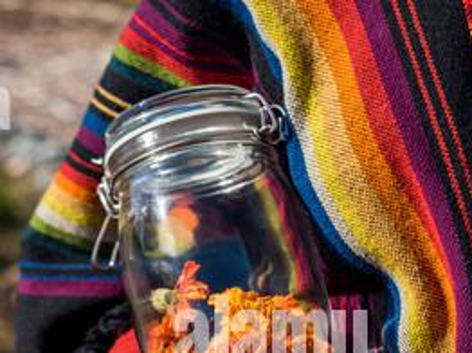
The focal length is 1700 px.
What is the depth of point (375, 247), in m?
0.886
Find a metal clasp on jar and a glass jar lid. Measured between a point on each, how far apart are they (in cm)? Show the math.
Metal clasp on jar: pixel (107, 224), depth ≈ 98.7 cm
Glass jar lid: pixel (188, 125), depth ≈ 87.7 cm
Gap in the image plane ≈ 6.7 cm
Depth gap = 98.7 − 87.7 = 11.0 cm
Distance = √(gap in the image plane² + depth gap²) = √(6.7² + 11.0²) = 12.9 cm
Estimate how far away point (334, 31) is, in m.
0.880
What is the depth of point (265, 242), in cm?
91.8
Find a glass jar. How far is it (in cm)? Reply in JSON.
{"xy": [251, 344], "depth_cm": 84.3}
